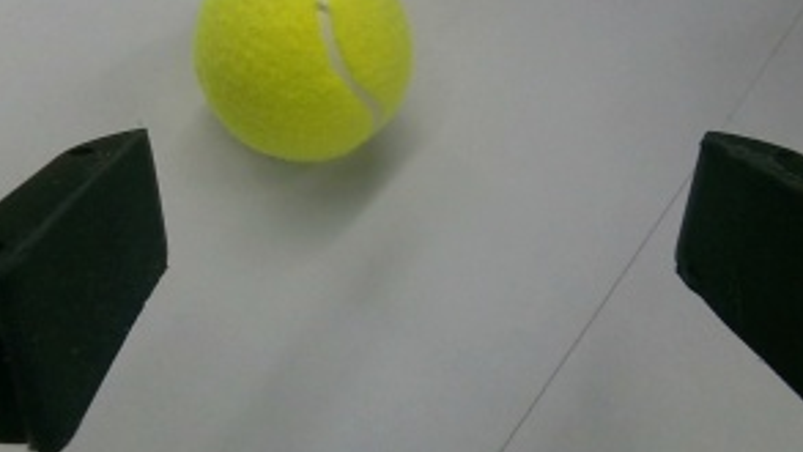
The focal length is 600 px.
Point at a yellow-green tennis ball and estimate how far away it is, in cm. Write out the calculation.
Position in the image: (300, 39)
Opposite edges: (195, 50), (409, 50)
Size in the image = 409 − 195 = 214 px
True size ≈ 6.0 cm
Depth = focal length × true size / size in the image = 600 × 6.0 / 214 = 16.8 cm
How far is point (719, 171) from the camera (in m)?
0.086
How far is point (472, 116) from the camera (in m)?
0.225
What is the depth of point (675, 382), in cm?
19.0
